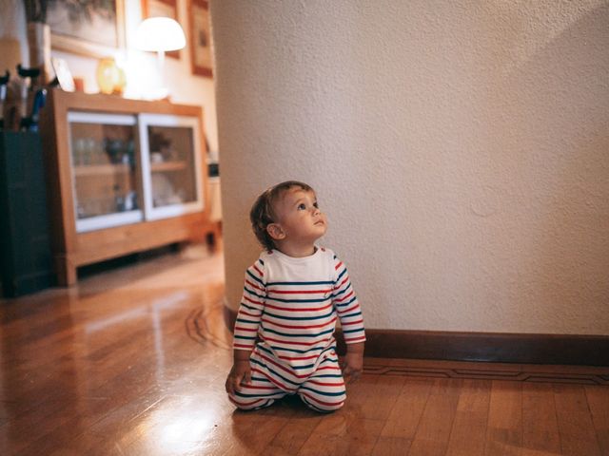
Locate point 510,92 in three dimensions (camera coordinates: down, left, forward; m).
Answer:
(-0.37, -0.56, 1.76)

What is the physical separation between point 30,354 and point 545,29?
1.82m

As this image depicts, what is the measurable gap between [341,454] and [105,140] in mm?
2729

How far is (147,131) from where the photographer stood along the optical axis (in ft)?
12.6

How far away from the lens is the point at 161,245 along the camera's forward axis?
4012mm

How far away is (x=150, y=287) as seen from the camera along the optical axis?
3.10 metres

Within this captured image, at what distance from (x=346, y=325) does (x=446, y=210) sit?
47cm

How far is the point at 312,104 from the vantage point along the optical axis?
6.27 ft

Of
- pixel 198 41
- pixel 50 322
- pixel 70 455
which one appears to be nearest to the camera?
pixel 70 455

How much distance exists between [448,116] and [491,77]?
0.15 m

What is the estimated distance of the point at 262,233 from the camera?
5.22ft

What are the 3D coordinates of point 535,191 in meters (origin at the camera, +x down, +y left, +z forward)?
(-0.10, -0.63, 1.77)

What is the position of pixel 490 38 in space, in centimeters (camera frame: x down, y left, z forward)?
(-51, -50, 175)

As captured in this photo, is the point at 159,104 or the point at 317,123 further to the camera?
the point at 159,104

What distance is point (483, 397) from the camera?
1.58 m

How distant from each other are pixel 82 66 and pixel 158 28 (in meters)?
0.50

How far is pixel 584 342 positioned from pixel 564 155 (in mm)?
514

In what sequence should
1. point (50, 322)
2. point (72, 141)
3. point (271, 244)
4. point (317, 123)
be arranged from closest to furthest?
point (271, 244) < point (317, 123) < point (50, 322) < point (72, 141)

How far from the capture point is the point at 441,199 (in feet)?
6.01

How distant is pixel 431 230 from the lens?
6.07 ft

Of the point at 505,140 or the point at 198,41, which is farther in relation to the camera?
the point at 198,41

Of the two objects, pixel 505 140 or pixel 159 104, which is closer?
pixel 505 140

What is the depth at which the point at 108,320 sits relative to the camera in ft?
8.16
